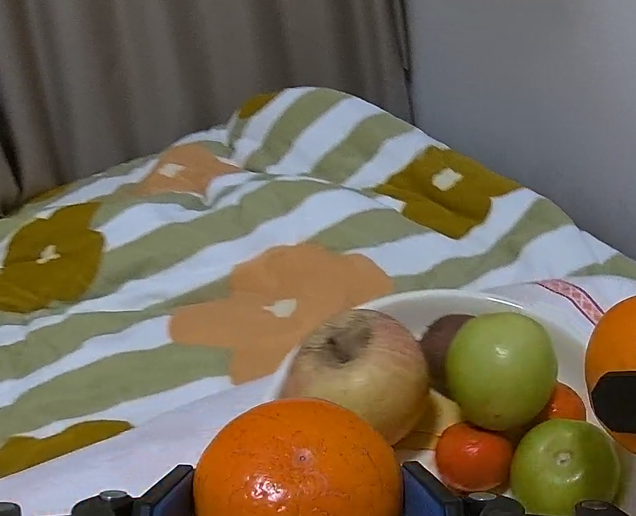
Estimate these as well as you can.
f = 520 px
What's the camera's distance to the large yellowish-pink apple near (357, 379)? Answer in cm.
Maybe 23.4 centimeters.
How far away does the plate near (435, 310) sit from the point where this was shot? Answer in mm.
Estimated at 321 millimeters.
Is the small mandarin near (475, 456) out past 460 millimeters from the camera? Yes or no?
No
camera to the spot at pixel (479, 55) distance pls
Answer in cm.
The camera is 108.4 centimeters from the spot at pixel (479, 55).
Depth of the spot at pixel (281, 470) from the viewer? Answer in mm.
Roughly 119 millimeters.
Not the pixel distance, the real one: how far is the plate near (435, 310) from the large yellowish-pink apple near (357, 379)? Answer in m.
Straight line: 0.106 meters.
